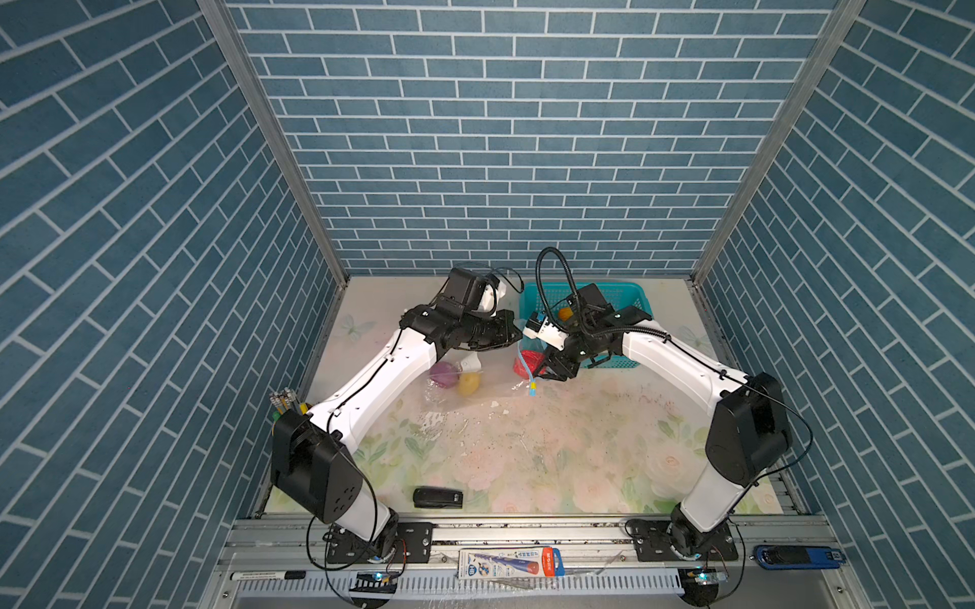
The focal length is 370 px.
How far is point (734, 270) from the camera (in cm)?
109.2
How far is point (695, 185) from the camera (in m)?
1.020
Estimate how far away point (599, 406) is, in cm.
95.3
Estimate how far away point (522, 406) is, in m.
0.948
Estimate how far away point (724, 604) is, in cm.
69.0
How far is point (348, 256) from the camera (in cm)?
120.8
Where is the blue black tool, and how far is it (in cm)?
(765, 556), 73.0 cm
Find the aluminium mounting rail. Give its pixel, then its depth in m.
(785, 559), 0.698 m
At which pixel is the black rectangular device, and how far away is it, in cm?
(422, 498), 77.7 cm
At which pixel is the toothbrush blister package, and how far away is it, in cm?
(512, 561), 72.3 cm
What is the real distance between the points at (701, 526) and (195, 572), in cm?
90.6
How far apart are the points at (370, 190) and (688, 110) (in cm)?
82.2
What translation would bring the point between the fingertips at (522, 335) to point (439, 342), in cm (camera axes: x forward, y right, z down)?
-23.5, -13.3, -0.6
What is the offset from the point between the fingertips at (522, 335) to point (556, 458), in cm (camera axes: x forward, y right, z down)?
7.8, 8.3, 28.8
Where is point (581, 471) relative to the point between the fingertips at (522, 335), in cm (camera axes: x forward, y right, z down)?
6.3, 13.6, 31.4
